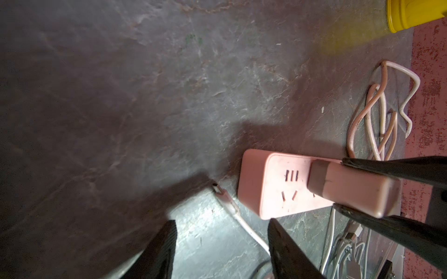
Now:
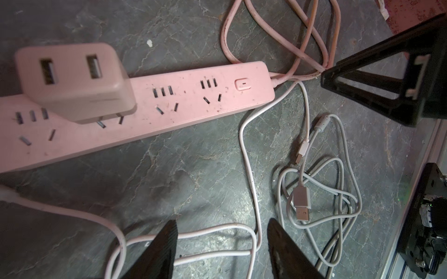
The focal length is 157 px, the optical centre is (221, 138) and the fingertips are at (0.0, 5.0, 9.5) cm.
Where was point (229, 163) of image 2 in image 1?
[322, 224]
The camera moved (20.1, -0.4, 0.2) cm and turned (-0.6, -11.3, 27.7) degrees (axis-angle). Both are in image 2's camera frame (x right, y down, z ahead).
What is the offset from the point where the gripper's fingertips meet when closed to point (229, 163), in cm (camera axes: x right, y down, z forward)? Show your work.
Match in image 1: (322, 224)
Lens distortion: small
Corrected for the turn = (322, 224) rotated by (0.6, 11.3, -27.7) degrees = (408, 163)
Disparity in x = 408 - 229 = 179 px
Pixels from centre = 408 - 221 = 187 px
Depth = (focal length · move right - pixels from centre · move ahead) / disparity = (157 · 20.1 - 187 · 0.2) / 179 = (3155.7 - 37.4) / 179 = 3118.3 / 179 = 17.4 cm
Right of the camera ≈ 0.8 cm
Down from the camera ≈ 2.6 cm
From the fingertips = (right, down, depth) - fingertips = (0.8, 2.6, 17.4) - (0.0, 5.0, 9.5) = (0.8, -2.4, 7.9) cm
Is that point where the fingertips would close? no
